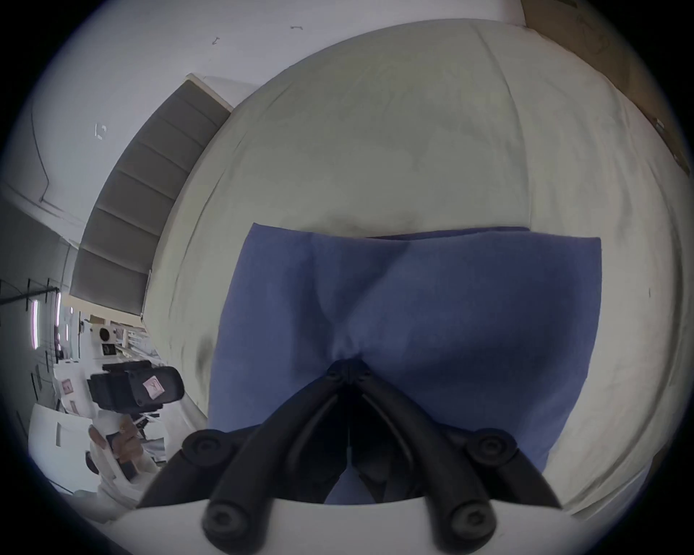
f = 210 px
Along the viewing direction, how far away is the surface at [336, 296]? approximately 122 millimeters
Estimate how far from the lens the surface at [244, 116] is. approximately 476 millimeters
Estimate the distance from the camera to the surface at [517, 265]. approximately 86 millimeters
